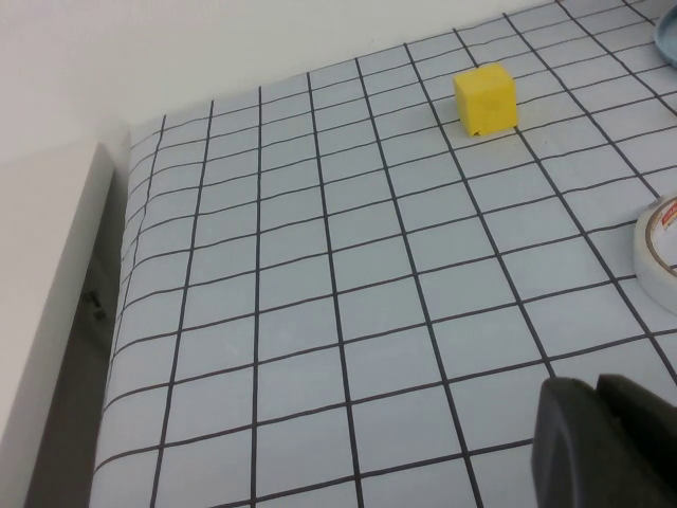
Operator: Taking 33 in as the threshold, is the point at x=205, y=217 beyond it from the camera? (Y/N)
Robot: N
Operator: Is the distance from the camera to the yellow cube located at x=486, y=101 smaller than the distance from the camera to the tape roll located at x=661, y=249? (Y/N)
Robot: N
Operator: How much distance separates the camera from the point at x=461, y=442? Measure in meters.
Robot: Somewhere near 0.282 m.
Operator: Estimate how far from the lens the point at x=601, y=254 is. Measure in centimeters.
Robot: About 34.7 cm.
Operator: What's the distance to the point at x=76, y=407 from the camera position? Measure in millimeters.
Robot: Depth: 562 mm.
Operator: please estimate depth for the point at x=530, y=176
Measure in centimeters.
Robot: Looks like 41.5 cm.
